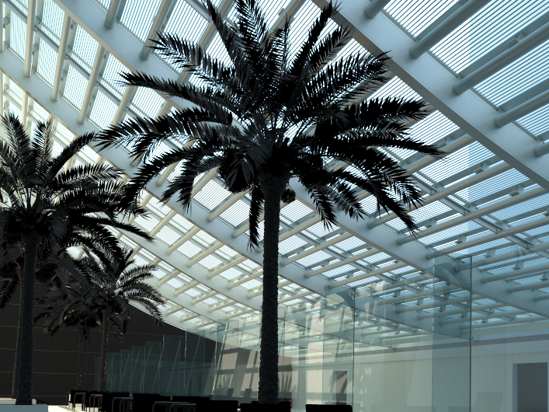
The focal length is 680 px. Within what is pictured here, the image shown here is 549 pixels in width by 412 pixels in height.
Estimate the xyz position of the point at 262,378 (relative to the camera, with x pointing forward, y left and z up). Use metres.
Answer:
(9.91, 0.19, -2.56)

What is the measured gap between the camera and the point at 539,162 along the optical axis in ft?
39.9

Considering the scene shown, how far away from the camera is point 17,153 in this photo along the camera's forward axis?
589 inches

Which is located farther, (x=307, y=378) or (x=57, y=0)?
(x=57, y=0)

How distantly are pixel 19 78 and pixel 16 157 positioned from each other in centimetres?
848

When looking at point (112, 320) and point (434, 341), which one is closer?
point (434, 341)

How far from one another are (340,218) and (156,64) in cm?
559

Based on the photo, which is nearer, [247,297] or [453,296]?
[453,296]

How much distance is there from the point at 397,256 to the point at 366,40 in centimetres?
772

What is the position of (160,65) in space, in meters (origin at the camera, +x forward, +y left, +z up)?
(16.61, 2.58, 3.11)

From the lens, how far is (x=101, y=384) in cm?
2695

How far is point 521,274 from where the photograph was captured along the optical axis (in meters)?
6.84

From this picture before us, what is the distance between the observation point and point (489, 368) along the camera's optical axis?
7.03m

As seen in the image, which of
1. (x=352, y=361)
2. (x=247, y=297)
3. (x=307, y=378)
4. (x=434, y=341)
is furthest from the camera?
(x=247, y=297)

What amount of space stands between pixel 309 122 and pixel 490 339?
14.5 ft

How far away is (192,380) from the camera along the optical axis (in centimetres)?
1744

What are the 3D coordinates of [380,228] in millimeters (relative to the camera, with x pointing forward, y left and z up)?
(17779, -2752, -568)

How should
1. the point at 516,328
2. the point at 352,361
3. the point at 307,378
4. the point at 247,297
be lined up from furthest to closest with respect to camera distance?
the point at 247,297 > the point at 307,378 > the point at 352,361 > the point at 516,328

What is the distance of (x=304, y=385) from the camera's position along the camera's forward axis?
11476 millimetres

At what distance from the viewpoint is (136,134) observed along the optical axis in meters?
10.2

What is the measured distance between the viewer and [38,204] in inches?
596

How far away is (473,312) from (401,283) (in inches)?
64.7

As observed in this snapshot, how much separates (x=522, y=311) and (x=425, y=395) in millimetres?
1942
